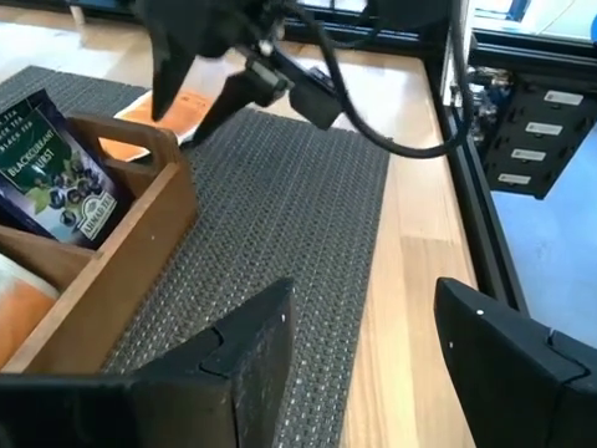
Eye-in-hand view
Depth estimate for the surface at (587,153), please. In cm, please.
Around 193.2 cm.
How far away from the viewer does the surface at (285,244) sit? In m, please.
Around 0.270 m.
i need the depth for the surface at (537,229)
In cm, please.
Around 151.9 cm.
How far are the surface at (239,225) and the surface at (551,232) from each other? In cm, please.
Around 160.7 cm.
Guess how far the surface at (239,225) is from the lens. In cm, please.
Around 27.9 cm.
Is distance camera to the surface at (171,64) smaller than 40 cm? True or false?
True.
